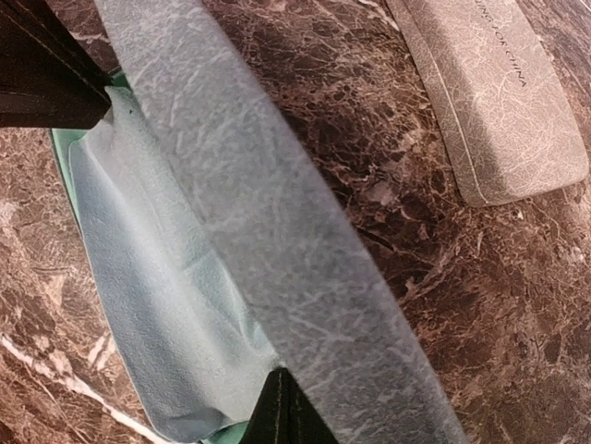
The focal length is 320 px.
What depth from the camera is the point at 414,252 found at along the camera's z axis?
0.125 meters

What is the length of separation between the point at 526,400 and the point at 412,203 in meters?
0.128

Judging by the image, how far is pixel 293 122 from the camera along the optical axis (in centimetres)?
12.9

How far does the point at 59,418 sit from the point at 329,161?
0.178 metres

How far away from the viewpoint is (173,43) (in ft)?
0.135

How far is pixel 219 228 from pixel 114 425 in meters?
0.133

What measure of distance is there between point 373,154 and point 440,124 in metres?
0.037

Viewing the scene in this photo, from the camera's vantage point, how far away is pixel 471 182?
11.5 cm

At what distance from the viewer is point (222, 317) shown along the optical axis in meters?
0.112

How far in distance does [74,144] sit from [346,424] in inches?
5.63

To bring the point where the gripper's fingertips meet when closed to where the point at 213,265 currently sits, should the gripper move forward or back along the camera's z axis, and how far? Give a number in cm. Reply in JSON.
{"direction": "forward", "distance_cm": 1.8}

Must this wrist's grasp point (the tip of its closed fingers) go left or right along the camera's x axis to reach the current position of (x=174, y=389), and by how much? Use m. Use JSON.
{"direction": "left", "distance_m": 0.045}

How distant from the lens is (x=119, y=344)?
11.1 centimetres

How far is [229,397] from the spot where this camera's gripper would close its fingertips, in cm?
3.2

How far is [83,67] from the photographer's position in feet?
0.229

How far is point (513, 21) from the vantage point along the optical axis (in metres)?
0.106

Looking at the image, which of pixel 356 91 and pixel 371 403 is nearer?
pixel 371 403

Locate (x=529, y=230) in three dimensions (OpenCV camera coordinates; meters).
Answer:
(0.124, 0.004, 0.129)

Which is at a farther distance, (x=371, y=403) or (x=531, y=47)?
(x=531, y=47)

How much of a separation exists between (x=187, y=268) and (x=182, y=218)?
0.019m

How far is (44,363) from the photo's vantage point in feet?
0.361

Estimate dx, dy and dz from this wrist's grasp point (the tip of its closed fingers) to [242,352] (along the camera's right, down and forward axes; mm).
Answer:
(-17, -4, 16)

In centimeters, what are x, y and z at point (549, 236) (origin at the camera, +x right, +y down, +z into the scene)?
(14.1, 0.7, 12.9)

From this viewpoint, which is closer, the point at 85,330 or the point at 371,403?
the point at 371,403

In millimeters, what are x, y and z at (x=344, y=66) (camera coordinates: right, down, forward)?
(27, -73, 134)
